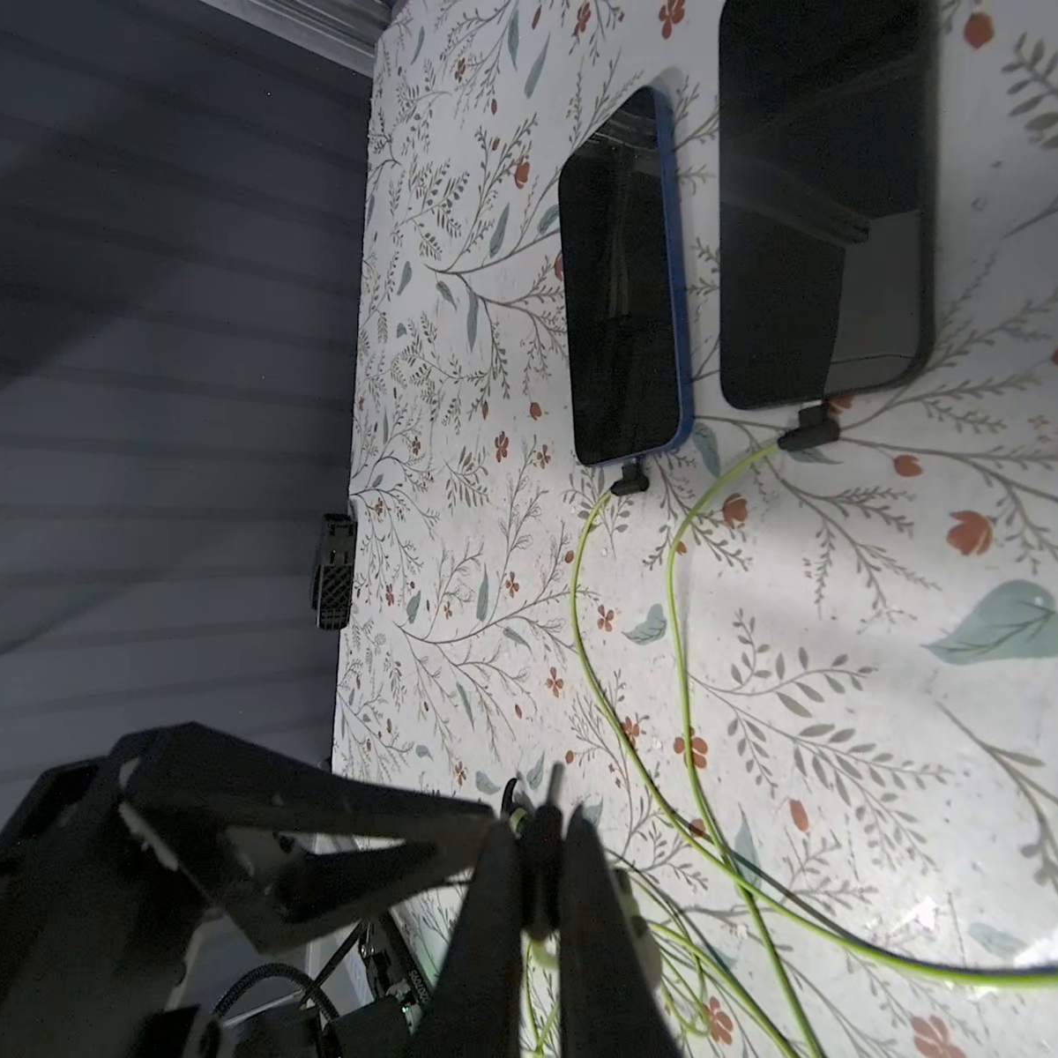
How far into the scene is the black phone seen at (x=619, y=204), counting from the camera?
26.7 cm
